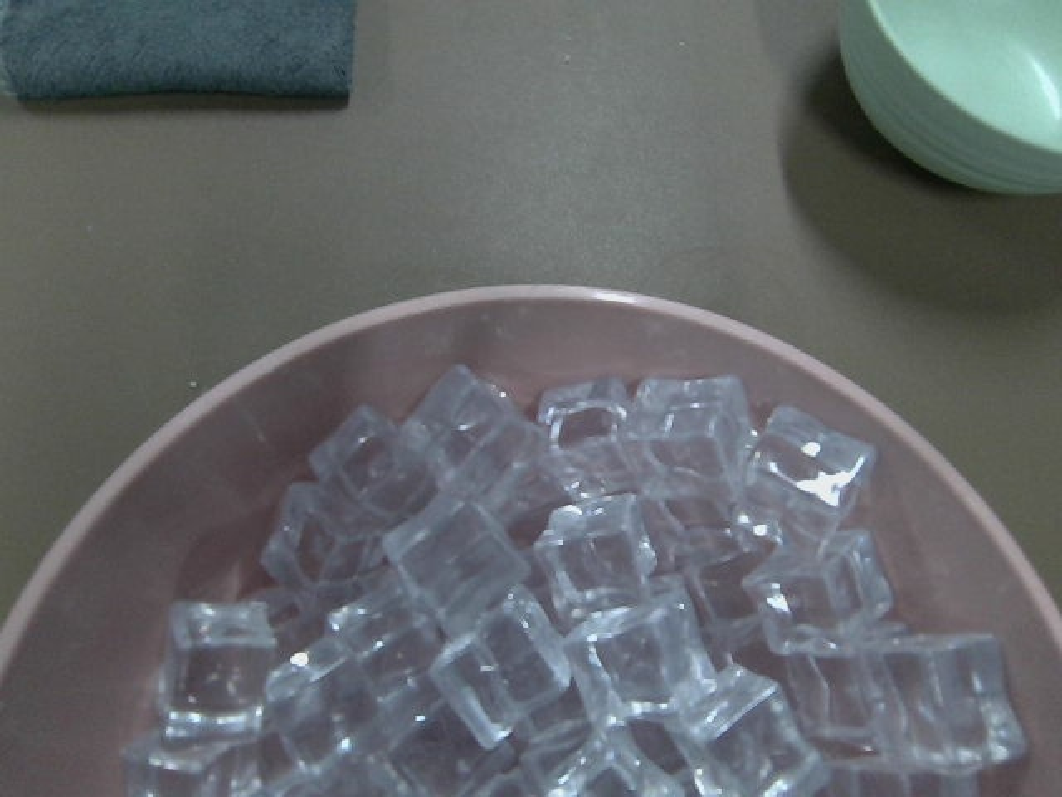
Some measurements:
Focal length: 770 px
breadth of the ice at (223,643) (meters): 0.02
